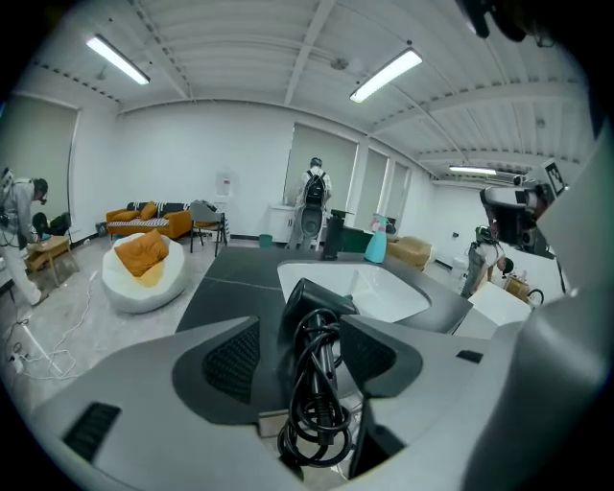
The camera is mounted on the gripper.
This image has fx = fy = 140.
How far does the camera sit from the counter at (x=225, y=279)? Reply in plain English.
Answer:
The distance from the camera to the counter at (x=225, y=279) is 30.6 cm.
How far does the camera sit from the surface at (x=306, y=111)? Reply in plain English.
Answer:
The distance from the camera to the surface at (x=306, y=111) is 219.9 cm.
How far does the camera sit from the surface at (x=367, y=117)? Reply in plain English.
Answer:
The distance from the camera to the surface at (x=367, y=117) is 228.0 cm.
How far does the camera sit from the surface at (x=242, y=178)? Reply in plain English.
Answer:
The distance from the camera to the surface at (x=242, y=178) is 248.4 cm.
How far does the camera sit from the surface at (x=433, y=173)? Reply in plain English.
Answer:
The distance from the camera to the surface at (x=433, y=173) is 348.7 cm.
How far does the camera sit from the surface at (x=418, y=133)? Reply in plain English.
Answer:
The distance from the camera to the surface at (x=418, y=133) is 220.3 cm.
